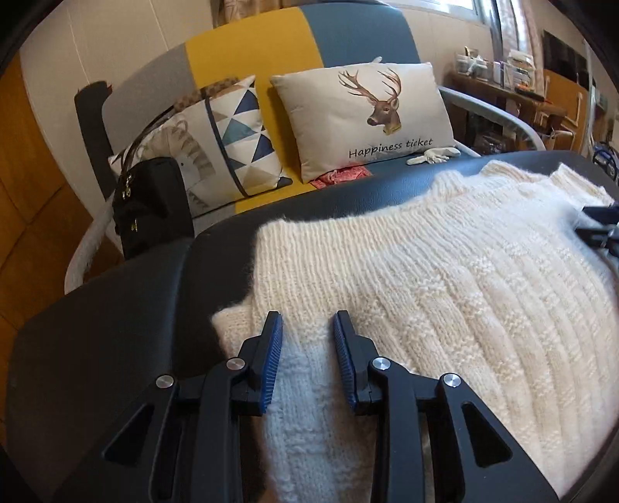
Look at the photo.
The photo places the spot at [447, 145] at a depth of 0.587 meters.
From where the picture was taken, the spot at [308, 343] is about 0.105 meters away.
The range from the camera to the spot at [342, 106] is 0.506 meters.
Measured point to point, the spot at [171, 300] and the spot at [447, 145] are 0.798 meters apart.
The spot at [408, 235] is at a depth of 0.141 meters.
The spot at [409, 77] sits 0.489 meters from the camera.
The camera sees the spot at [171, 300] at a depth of 0.196 meters.
